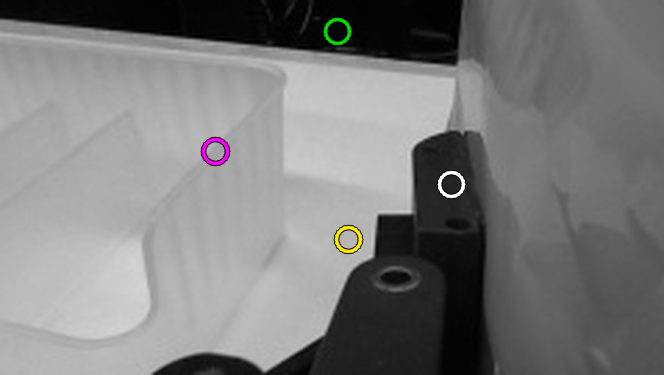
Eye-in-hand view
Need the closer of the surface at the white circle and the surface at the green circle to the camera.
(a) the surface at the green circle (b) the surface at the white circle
b
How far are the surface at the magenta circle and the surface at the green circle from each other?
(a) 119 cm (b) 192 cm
b
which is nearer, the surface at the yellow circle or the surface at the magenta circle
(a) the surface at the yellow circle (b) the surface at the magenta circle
b
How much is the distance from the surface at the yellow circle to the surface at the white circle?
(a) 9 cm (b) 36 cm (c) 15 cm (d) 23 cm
d
